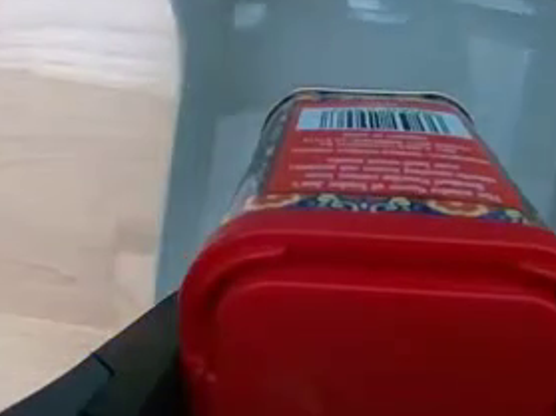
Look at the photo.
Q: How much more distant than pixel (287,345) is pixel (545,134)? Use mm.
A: 147 mm.
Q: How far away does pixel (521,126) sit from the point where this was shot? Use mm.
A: 215 mm.
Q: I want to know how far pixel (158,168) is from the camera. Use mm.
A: 228 mm.
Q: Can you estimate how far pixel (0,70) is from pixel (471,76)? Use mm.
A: 158 mm.
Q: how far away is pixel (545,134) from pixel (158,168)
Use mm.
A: 134 mm.
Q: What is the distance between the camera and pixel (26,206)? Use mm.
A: 235 mm.
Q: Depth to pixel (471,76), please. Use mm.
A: 211 mm.
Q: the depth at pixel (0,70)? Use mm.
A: 218 mm.
